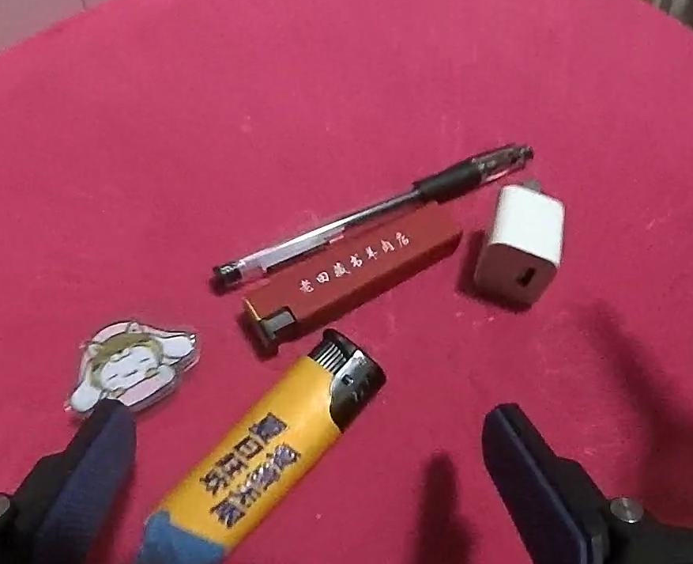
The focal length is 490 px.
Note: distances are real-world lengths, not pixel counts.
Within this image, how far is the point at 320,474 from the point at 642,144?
0.775ft

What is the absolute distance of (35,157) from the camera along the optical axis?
190 millimetres

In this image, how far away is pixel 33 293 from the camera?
152 millimetres

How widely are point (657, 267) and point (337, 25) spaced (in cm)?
21.7

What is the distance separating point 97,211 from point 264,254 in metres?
0.075

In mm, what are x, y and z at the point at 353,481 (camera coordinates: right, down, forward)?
(3, 56, 129)

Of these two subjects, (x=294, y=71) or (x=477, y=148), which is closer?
(x=477, y=148)

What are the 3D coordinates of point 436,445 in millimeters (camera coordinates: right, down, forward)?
(27, 48, 137)

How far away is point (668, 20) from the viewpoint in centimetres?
34.4

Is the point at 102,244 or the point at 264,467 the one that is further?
the point at 102,244

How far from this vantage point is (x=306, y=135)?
205mm

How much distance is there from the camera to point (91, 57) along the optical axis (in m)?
0.238

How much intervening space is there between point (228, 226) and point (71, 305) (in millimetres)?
64

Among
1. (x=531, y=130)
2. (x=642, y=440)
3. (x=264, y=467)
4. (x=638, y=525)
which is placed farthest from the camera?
(x=531, y=130)

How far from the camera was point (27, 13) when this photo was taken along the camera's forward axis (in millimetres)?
244

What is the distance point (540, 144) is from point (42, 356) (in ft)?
0.749

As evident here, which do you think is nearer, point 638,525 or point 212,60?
point 638,525

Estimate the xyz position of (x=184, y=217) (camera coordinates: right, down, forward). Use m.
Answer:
(-0.061, -0.025, 0.176)

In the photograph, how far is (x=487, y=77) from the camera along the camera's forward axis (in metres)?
0.244

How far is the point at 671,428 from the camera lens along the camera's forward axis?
14.2 cm

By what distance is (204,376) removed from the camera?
143 millimetres

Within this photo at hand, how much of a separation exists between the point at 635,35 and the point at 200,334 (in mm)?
389

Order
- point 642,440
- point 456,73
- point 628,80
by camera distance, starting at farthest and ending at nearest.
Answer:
point 628,80
point 456,73
point 642,440
